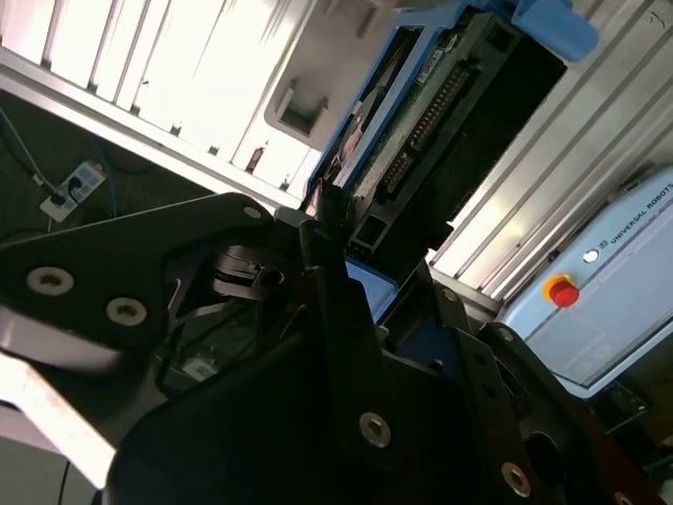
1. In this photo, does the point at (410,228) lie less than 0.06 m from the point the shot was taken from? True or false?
False
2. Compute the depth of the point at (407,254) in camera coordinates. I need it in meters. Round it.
0.13 m
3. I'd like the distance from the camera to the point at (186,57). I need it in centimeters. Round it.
37 cm
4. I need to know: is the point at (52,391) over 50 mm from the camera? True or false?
True
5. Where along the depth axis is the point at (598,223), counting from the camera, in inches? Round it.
17 in
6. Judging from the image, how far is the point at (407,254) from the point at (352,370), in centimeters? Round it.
6 cm
